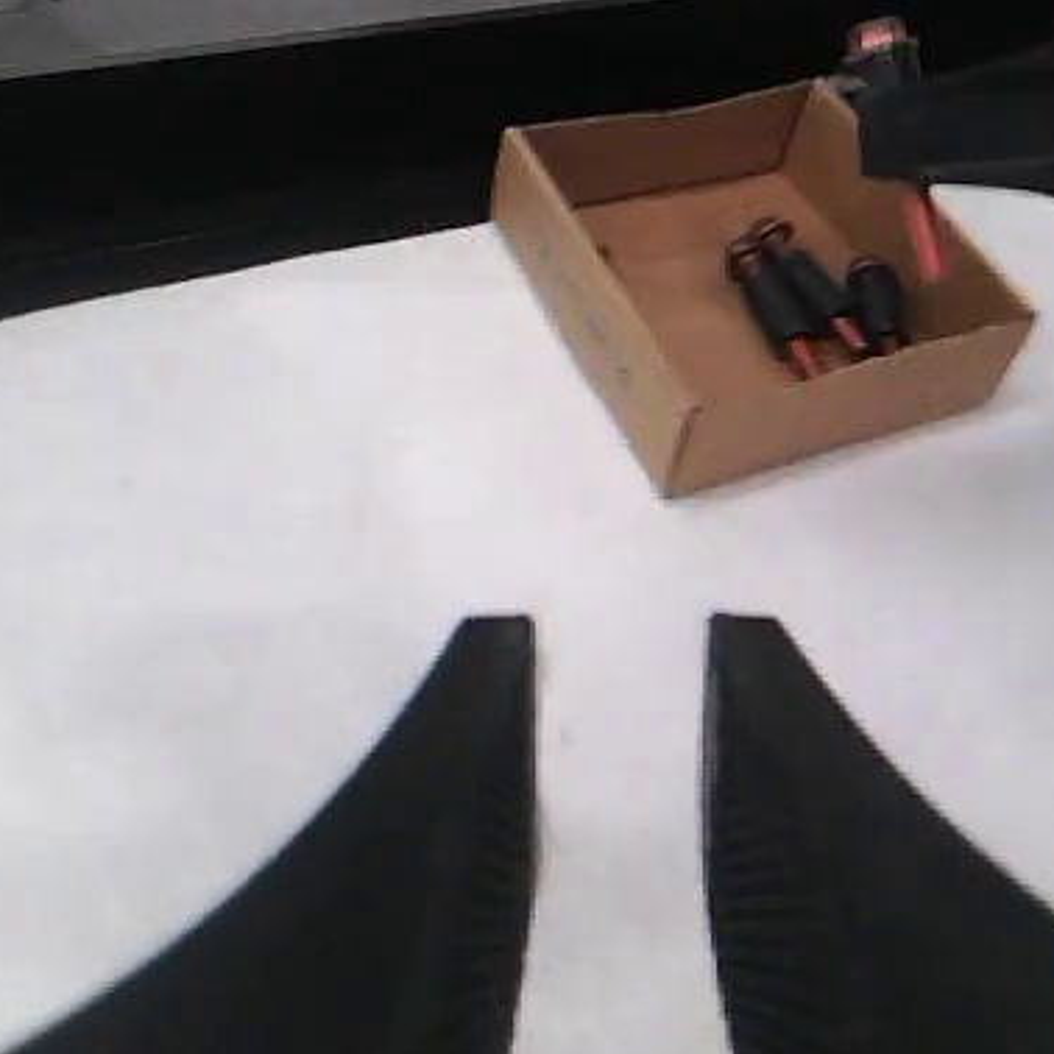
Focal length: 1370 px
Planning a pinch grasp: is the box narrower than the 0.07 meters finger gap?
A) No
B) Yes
A)
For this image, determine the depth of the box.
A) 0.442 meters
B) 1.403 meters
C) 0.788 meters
A)
